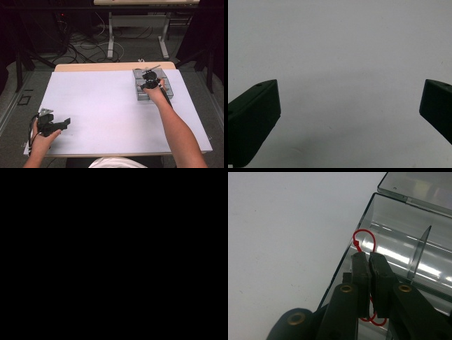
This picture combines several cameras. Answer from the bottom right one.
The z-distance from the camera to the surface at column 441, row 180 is 18.0 cm.
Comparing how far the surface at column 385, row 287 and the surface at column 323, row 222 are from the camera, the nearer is the surface at column 385, row 287.
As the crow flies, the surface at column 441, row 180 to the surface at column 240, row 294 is 27.4 cm.
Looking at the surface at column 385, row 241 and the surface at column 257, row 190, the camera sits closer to the surface at column 385, row 241.
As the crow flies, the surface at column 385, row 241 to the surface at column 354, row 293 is 11.4 cm.
